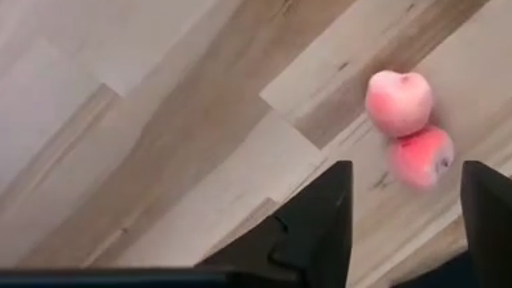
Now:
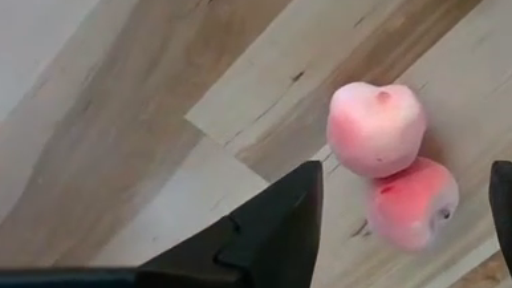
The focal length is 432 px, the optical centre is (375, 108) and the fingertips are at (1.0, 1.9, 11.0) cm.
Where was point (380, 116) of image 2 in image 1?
[403, 94]
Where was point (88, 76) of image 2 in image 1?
[189, 65]
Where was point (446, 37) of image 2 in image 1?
[447, 40]
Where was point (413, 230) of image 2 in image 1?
[424, 172]
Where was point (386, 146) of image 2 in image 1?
[407, 114]
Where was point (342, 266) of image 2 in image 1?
[366, 211]
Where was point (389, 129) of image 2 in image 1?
[409, 103]
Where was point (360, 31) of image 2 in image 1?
[387, 35]
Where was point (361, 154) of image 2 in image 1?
[389, 120]
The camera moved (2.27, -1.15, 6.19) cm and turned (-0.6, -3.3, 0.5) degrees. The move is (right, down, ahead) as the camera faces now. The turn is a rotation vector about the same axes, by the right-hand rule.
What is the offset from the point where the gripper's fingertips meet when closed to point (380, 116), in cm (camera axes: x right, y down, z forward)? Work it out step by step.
In image 1: (403, 94)
Lens distortion: small
Corrected for the turn = (403, 94) rotated by (0.6, 3.3, -0.5) degrees = (428, 89)
Shift in x = 428 - 380 = 48 px
Pixels from centre = 428 - 375 = 53 px
Depth = (focal length * move right - pixels from centre * move ahead) / shift = (432 * 2.27 - 53 * 6.19) / 48 = (980.64 - 328.07) / 48 = 652.57 / 48 = 13.6 cm
Right of the camera = (x - centre x) * depth / focal length = (380 - 375) * 13.6 / 432 = 0.2 cm
Down from the camera = (y - centre y) * depth / focal length = (116 - 108) * 13.6 / 432 = 0.3 cm
From the fingertips = (right, down, depth) - fingertips = (0.2, 0.3, 13.6) - (1.0, 1.9, 11.0) = (-0.8, -1.6, 2.6) cm
Would the fingertips close on that exact spot? no
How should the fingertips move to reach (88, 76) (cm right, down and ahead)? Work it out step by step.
In image 1: (189, 65)
Lens distortion: small
Corrected for the turn = (189, 65) rotated by (0.6, 3.3, -0.5) degrees = (217, 63)
Shift in x = 217 - 88 = 129 px
Pixels from centre = 217 - 375 = -158 px
Depth = (focal length * move right - pixels from centre * move ahead) / shift = (432 * 2.27 - (-158) * 6.19) / 129 = (980.64 - (-978.02)) / 129 = 1958.66 / 129 = 15.2 cm
Right of the camera = (x - centre x) * depth / focal length = (88 - 375) * 15.2 / 432 = -10.1 cm
Down from the camera = (y - centre y) * depth / focal length = (76 - 108) * 15.2 / 432 = -1.1 cm
From the fingertips = (right, down, depth) - fingertips = (-10.1, -1.1, 15.2) - (1.0, 1.9, 11.0) = (-11.1, -3.0, 4.2) cm
Would the fingertips close on that exact spot? no
